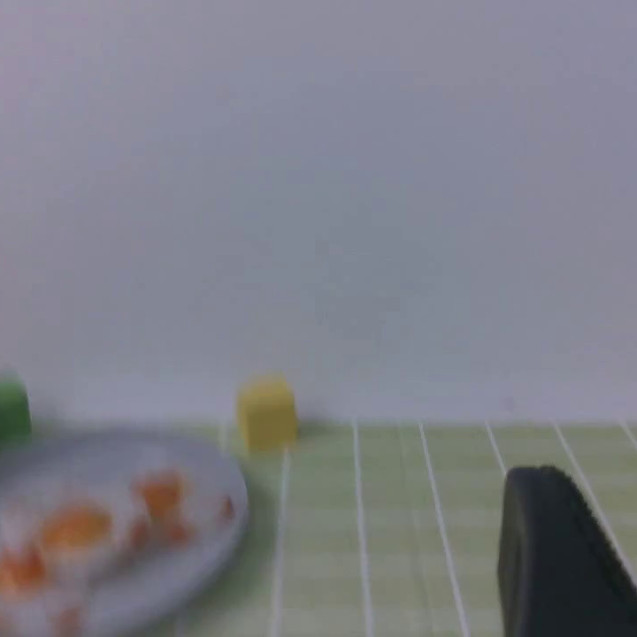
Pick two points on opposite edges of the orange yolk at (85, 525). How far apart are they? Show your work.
Real span ≈ 3.7 cm
Edges: (41, 531), (112, 523)
Apparent span = √((112 - 41)² + (531 - 523)²) = 71 px
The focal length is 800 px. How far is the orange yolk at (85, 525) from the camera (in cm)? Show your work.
Distance = focal length · real span / apparent span = 800 · 3.7 / 71 = 41.7 cm
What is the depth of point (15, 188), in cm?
56.2
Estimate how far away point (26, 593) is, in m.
0.408
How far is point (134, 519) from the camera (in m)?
0.447
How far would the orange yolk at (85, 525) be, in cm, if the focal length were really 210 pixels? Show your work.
Distance = focal length · real span / apparent span = 210 · 3.7 / 71 = 10.9 cm
